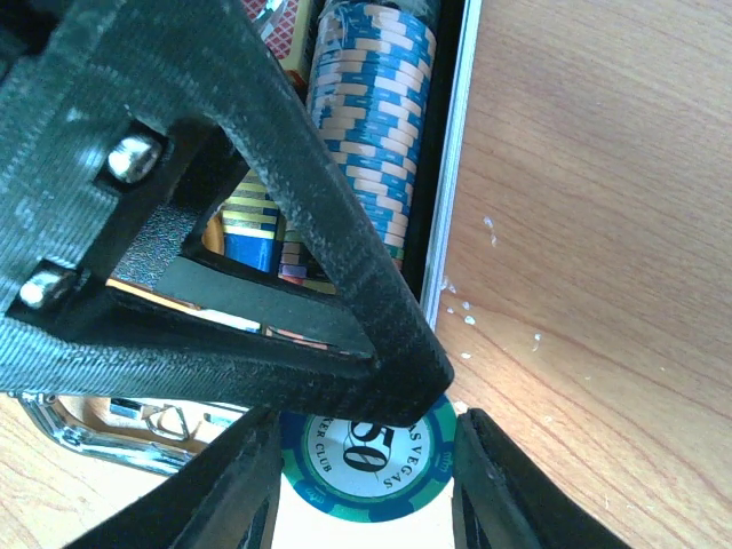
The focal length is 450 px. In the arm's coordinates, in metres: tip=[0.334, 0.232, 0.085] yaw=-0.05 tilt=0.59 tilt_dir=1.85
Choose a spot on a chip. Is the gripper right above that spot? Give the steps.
Chip: pixel (359, 471)
Where the gripper would land: (372, 424)
Gap right in the image ≈ -0.002 m
Gap up in the image ≈ -0.010 m
Image right, in the arm's axes = (cos(yaw), sin(yaw)) = (cos(-0.05), sin(-0.05)) = (0.999, -0.050)
Image up, in the arm's axes = (-sin(yaw), cos(yaw)) = (0.050, 0.999)
Move = gap right · image right + gap up · image up = -0.002 · (0.999, -0.050) + (-0.010) · (0.050, 0.999) = (-0.002, -0.010) m
Goal = tip + move = (0.334, 0.232) + (-0.002, -0.010) = (0.332, 0.222) m
Length of the move = √((-0.002)² + (-0.010)²) = 0.010 m
Lined up (within 0.02 m)? 0.010 < 0.02, so yes
